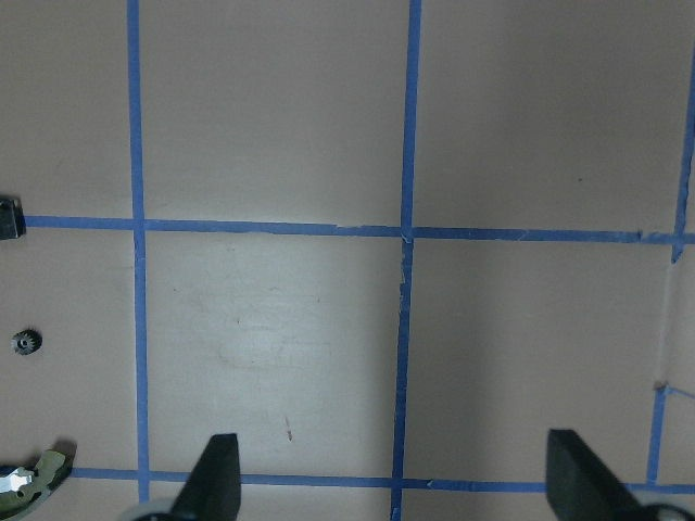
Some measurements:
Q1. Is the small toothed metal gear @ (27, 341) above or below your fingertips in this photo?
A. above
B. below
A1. A

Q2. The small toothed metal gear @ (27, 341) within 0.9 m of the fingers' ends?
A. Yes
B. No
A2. A

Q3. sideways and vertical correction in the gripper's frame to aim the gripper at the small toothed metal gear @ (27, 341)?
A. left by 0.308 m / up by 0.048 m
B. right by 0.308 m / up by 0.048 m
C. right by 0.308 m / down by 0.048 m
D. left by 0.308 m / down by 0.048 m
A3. D

